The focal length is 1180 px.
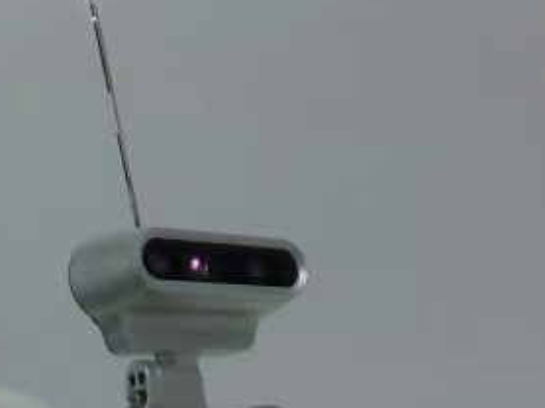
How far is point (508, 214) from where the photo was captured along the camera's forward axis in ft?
3.03

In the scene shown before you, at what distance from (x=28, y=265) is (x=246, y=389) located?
0.605 ft

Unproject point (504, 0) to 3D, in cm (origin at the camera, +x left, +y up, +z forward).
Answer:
(-17.6, 15.5, 92.4)

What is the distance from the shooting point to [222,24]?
2.862 feet

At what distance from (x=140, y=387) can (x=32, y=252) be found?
0.38 metres

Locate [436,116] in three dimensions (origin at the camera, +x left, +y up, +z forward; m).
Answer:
(-0.124, 0.066, 0.912)

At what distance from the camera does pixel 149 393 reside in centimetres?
47.1

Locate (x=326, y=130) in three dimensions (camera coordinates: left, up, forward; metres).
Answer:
(-0.040, 0.055, 0.892)

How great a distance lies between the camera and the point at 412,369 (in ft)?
2.98

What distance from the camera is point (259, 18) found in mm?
879

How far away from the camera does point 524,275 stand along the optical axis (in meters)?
0.93

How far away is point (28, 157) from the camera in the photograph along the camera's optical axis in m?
0.83

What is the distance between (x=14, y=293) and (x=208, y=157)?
17.2 cm

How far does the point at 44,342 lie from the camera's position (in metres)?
0.84

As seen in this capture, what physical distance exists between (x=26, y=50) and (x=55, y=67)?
0.95 inches

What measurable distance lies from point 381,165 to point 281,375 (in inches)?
6.85

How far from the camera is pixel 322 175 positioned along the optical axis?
2.924 feet

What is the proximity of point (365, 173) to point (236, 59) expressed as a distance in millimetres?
130
